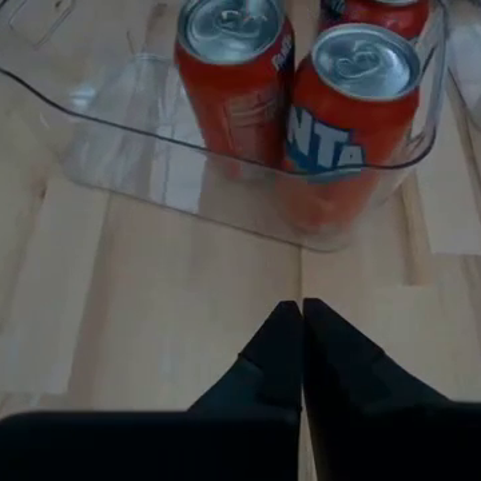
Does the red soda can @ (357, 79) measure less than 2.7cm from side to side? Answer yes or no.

no

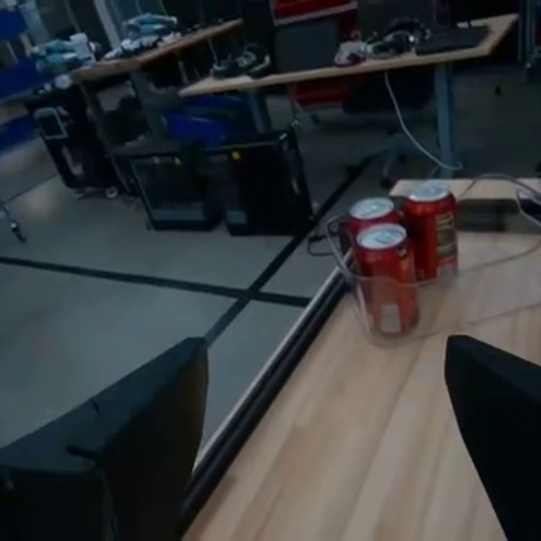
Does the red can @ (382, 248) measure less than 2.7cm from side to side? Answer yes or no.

no

